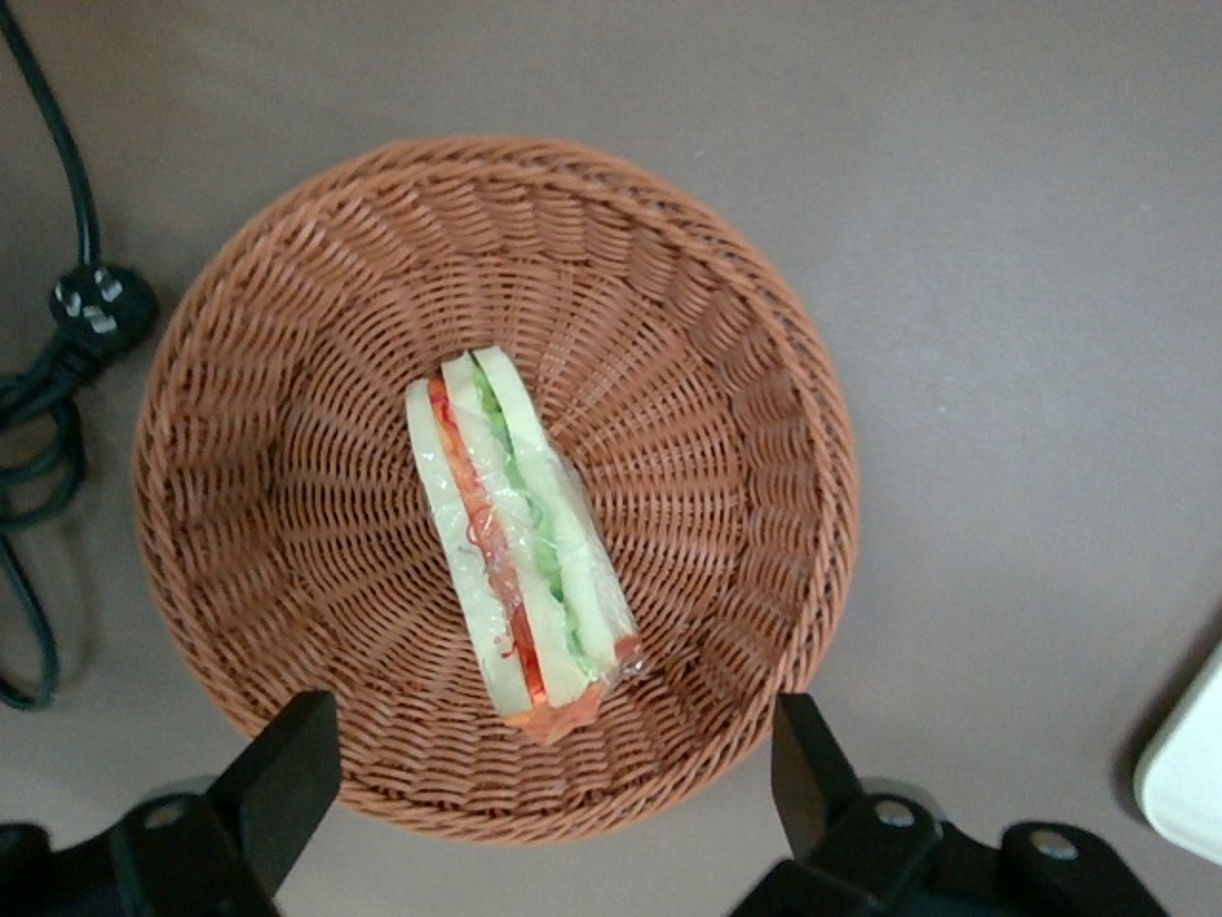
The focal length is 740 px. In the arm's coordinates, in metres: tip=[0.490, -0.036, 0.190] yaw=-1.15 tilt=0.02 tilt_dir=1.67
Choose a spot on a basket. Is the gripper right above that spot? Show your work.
Basket: at (287, 381)
Going straight down, the gripper lands at: (583, 583)
Offset right in the image ≈ -0.136 m
Offset up in the image ≈ 0.066 m
Image right, in the arm's axes = (cos(yaw), sin(yaw)) = (cos(-1.15), sin(-1.15)) = (0.408, -0.913)
Image up, in the arm's axes = (-sin(yaw), cos(yaw)) = (0.913, 0.408)
Move = offset right · image right + offset up · image up = -0.136 · (0.408, -0.913) + 0.066 · (0.913, 0.408) = (0.005, 0.151) m
Target = tip + move = (0.490, -0.036) + (0.005, 0.151) = (0.495, 0.115) m
Length of the move = √(0.005² + 0.151²) = 0.151 m
Lined up (within 0.02 m)? 0.151 ≥ 0.02, so no
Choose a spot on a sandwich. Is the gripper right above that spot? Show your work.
Sandwich: at (520, 539)
Going straight down, the gripper lands at: (583, 583)
Offset right in the image ≈ -0.022 m
Offset up in the image ≈ 0.014 m
Image right, in the arm's axes = (cos(yaw), sin(yaw)) = (cos(-1.15), sin(-1.15)) = (0.408, -0.913)
Image up, in the arm's axes = (-sin(yaw), cos(yaw)) = (0.913, 0.408)
Move = offset right · image right + offset up · image up = -0.022 · (0.408, -0.913) + 0.014 · (0.913, 0.408) = (0.004, 0.026) m
Target = tip + move = (0.490, -0.036) + (0.004, 0.026) = (0.494, -0.010) m
Length of the move = √(0.004² + 0.026²) = 0.026 m
Lined up (within 0.02 m)? 0.026 ≥ 0.02, so no
